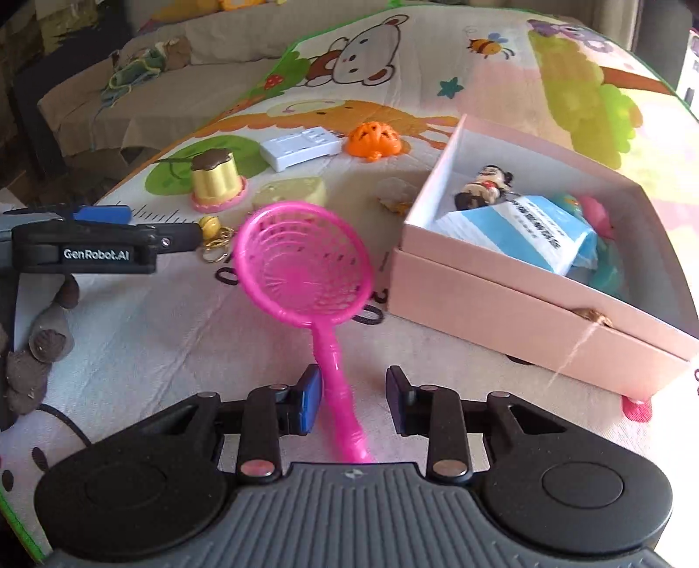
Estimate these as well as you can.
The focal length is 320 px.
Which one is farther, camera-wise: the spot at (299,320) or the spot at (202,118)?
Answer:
the spot at (202,118)
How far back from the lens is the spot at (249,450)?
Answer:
0.061 meters
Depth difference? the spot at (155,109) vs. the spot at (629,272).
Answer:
0.587 meters
